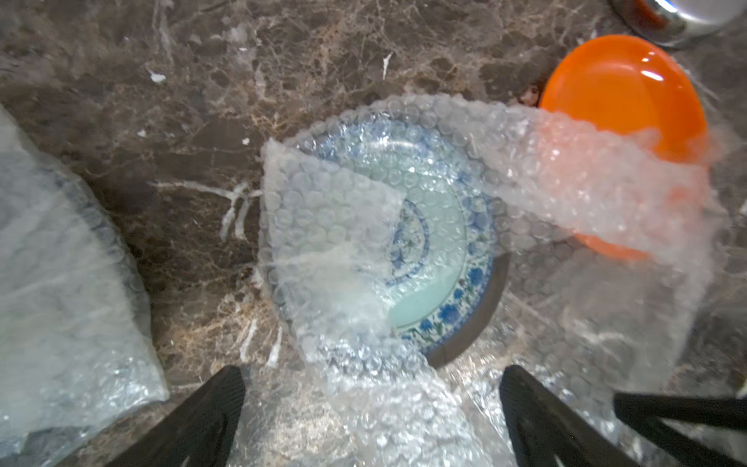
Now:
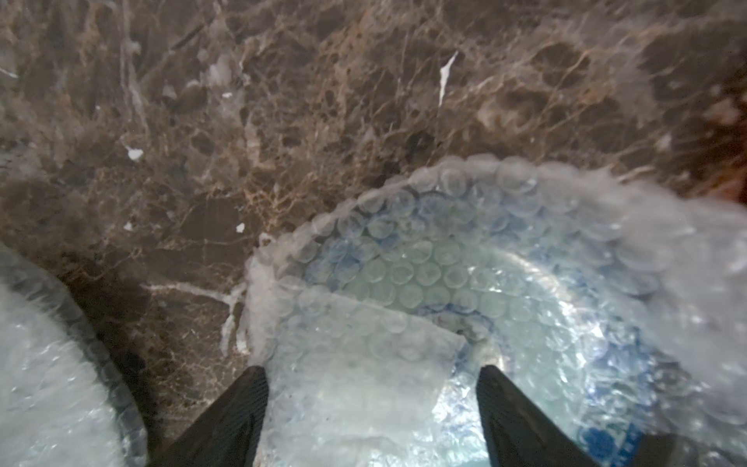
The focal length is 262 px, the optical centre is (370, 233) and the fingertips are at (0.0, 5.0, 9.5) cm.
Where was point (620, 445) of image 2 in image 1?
[485, 272]
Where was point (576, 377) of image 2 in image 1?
[462, 238]
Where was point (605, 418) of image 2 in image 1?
[477, 260]
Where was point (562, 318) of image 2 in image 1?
[452, 203]
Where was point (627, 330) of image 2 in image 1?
[482, 203]
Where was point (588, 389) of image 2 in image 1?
[468, 245]
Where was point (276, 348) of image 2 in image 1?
[284, 196]
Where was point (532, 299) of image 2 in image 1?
[436, 191]
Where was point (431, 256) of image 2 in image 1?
[381, 162]
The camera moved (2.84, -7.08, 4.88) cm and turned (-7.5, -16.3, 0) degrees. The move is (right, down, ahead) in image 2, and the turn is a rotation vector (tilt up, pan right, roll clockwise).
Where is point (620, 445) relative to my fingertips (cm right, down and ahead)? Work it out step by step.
Same point in image 1: (485, 272)
Lens distortion: small
With the camera's turn undone = (485, 272) rotated by (7.5, 16.3, 0) degrees = (588, 241)
Parallax in y = 241 - 445 = -204 px
Pixels from centre = 241 - 233 = 8 px
Depth = (focal length * move down - pixels from centre * move ahead) / parallax = (262 * (-7.08) - 8 * 4.88) / (-204) = (-1854.96 - 39.04) / (-204) = -1894 / (-204) = 9.3 cm
Right of the camera: about 8.9 cm
Down from the camera: about 7.1 cm
Offset = (right, down, depth) - fingertips = (8.9, 7.1, 9.3) - (0.0, 5.0, 9.5) = (8.9, 2.1, -0.2) cm
Between the fingers? no
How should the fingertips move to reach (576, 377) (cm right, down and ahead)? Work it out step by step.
Same point in image 1: (462, 238)
Lens distortion: small
With the camera's turn undone = (462, 238) rotated by (7.5, 16.3, 0) degrees = (559, 201)
Parallax in y = 201 - 377 = -176 px
Pixels from centre = 201 - 233 = -32 px
Depth = (focal length * move down - pixels from centre * move ahead) / parallax = (262 * (-7.08) - (-32) * 4.88) / (-176) = (-1854.96 - (-156.16)) / (-176) = -1698.8 / (-176) = 9.7 cm
Right of the camera: about 7.7 cm
Down from the camera: about 5.1 cm
Offset = (right, down, depth) - fingertips = (7.7, 5.1, 9.7) - (0.0, 5.0, 9.5) = (7.7, 0.1, 0.2) cm
Between the fingers? no
